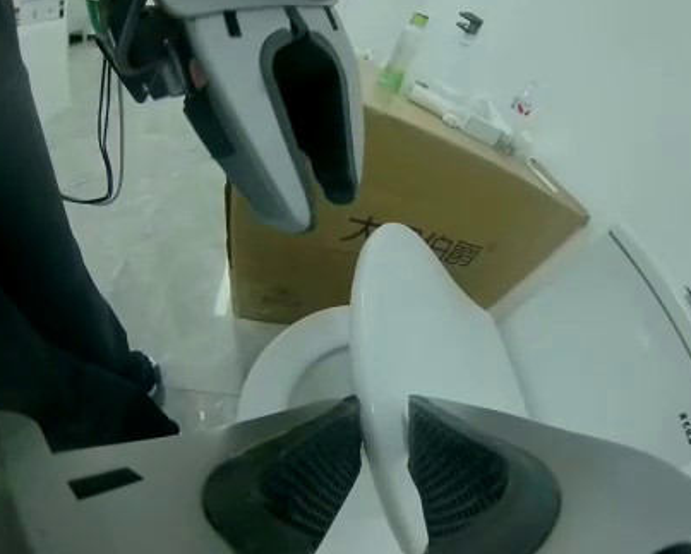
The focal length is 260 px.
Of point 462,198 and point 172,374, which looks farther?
point 172,374

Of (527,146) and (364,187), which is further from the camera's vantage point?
(527,146)

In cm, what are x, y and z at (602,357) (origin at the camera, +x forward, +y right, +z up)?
(25.5, 36.6, -12.1)

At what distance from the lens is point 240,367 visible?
2.187 ft

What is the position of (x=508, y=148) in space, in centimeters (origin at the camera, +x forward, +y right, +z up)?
(58.6, 44.4, 36.5)

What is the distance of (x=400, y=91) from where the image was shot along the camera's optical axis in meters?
0.550

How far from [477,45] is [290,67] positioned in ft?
5.306

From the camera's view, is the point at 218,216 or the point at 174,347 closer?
the point at 174,347

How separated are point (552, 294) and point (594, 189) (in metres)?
0.421

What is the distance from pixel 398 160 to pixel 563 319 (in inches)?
15.14

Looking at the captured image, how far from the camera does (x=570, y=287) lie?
1.078 ft

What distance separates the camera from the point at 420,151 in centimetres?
38.0

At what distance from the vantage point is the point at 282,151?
3.89 inches

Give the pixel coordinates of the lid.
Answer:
(420, 340)

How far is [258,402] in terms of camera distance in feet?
0.933

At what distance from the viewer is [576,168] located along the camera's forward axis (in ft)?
1.731

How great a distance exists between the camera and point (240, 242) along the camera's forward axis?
1.720ft

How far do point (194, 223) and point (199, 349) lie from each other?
18.36 inches
